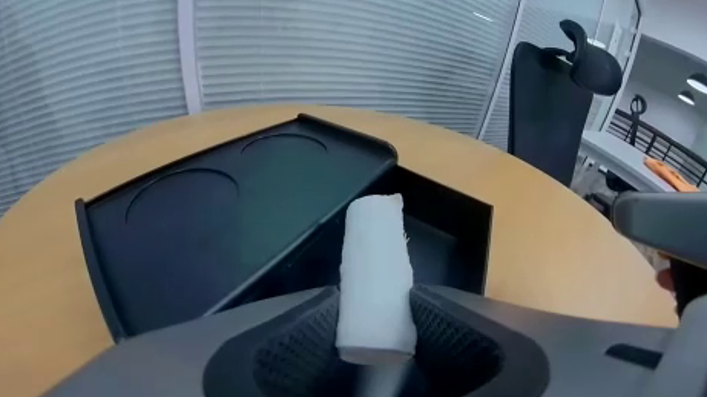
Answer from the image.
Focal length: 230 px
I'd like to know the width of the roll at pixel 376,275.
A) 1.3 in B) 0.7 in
A)
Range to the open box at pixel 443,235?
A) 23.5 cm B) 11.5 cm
A)
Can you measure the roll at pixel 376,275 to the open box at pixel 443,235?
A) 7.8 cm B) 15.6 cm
B)
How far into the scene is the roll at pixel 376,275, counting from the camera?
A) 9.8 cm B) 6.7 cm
A)
